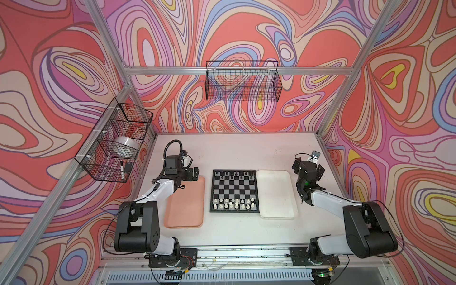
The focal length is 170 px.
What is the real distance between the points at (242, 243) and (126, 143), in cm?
68.3
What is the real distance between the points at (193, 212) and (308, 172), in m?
0.57
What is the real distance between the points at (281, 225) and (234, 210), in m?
0.23
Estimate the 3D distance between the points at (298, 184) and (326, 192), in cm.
14.8
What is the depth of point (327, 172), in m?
1.04
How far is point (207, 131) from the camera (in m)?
1.26
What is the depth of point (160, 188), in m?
0.57
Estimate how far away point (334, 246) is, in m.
0.57
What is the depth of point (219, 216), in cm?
86.2
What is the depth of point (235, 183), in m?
0.97
